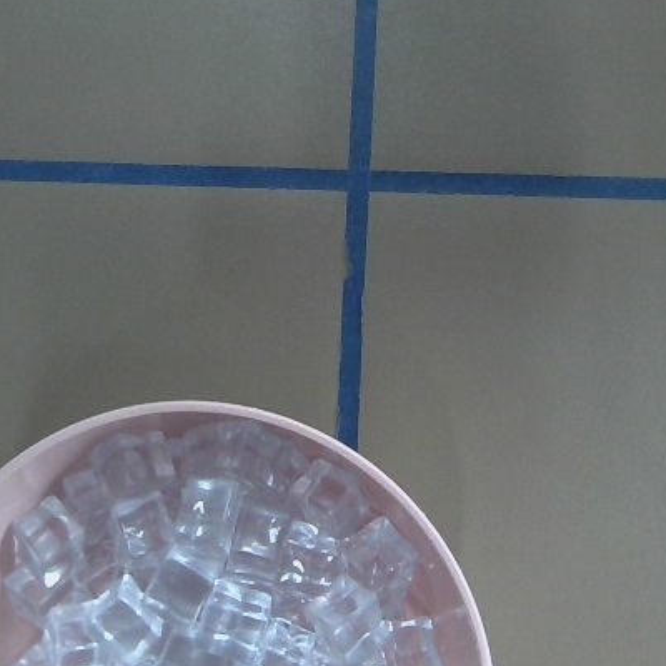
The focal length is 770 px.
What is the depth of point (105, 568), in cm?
30.5
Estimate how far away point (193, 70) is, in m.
0.366
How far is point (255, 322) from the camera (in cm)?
35.9
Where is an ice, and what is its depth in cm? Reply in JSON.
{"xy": [328, 497], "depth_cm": 30.3}
